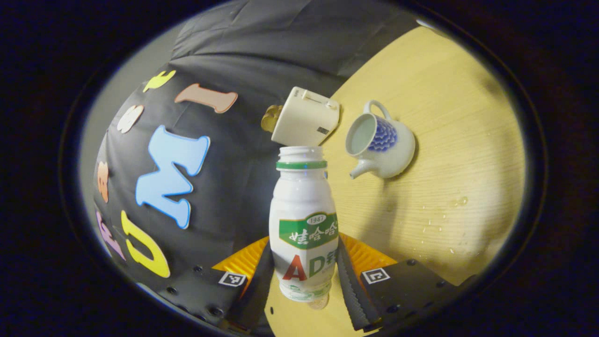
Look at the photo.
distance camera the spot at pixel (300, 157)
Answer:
Relative to the camera, the spot at pixel (300, 157) sits at a depth of 98 millimetres.
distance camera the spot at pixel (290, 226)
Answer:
Relative to the camera, the spot at pixel (290, 226) sits at a depth of 91 millimetres.
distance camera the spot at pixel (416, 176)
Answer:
Relative to the camera, the spot at pixel (416, 176) sits at a depth of 130 millimetres.
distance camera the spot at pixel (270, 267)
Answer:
Relative to the camera, the spot at pixel (270, 267) sits at a depth of 92 millimetres.
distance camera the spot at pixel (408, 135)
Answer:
Relative to the camera, the spot at pixel (408, 135) sits at a depth of 124 millimetres.
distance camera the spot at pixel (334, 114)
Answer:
Relative to the camera, the spot at pixel (334, 114) sits at a depth of 382 millimetres.
